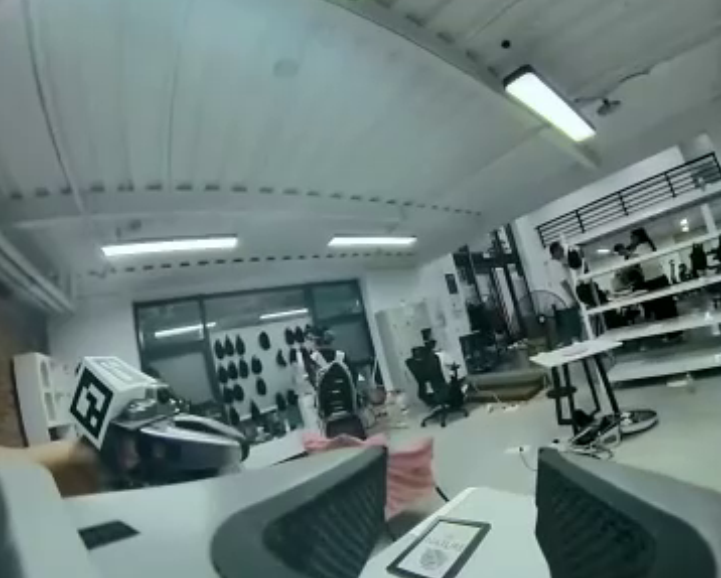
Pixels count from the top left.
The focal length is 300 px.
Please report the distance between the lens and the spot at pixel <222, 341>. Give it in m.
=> 4.582
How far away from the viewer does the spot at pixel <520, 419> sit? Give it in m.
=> 2.958
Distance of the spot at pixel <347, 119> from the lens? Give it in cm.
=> 221.7
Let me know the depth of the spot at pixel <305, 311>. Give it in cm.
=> 530.3
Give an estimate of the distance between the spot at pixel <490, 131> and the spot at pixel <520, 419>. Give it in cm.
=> 314.4
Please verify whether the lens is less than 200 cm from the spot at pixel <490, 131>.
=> no
